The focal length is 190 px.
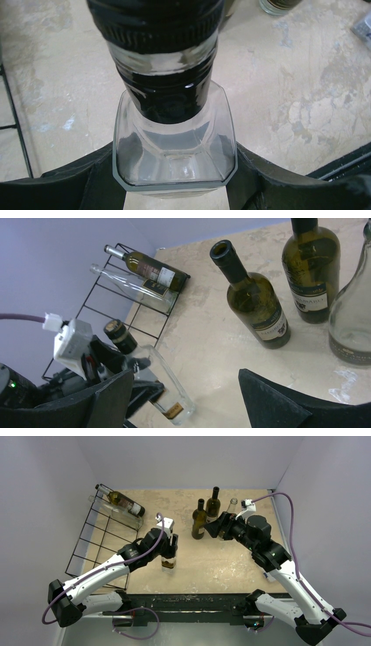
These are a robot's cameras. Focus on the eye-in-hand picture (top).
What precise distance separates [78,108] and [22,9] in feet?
0.635

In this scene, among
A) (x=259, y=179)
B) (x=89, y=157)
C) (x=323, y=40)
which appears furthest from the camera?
(x=323, y=40)

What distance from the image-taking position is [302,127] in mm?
359

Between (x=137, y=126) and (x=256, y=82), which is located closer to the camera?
(x=137, y=126)

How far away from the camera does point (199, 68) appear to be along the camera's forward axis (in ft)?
0.229

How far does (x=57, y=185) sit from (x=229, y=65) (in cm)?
33.4

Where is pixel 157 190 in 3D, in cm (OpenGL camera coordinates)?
(-1.6, -4.5, -10.1)

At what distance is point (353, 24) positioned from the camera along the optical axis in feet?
1.293

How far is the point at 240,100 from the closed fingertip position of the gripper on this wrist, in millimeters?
229

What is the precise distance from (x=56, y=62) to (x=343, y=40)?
55.2 cm

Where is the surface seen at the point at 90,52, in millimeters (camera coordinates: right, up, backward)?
(-168, 92, -323)

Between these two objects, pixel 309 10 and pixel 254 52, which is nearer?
pixel 254 52

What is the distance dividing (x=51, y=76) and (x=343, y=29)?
0.568 m

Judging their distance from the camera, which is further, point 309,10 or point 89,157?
point 309,10

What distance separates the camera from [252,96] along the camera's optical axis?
0.352 meters

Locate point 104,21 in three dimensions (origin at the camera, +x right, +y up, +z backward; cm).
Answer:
(-2.4, 2.4, -5.3)

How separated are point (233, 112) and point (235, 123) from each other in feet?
0.066

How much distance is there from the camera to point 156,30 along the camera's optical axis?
0.054 meters

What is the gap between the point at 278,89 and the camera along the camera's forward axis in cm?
36.0

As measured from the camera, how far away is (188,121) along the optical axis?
0.100m

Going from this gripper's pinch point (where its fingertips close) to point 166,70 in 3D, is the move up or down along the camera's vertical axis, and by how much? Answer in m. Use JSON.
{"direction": "up", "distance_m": 0.037}

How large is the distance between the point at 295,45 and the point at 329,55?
0.245 feet

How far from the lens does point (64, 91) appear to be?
0.312m

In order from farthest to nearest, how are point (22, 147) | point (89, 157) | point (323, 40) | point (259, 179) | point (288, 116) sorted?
point (323, 40) > point (288, 116) > point (22, 147) > point (89, 157) > point (259, 179)

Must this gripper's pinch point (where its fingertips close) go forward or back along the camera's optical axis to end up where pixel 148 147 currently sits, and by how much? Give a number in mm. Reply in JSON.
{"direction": "back", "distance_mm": 41}

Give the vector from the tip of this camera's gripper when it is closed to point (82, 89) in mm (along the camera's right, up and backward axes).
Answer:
(-171, 52, -168)

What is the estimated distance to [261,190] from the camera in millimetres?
66
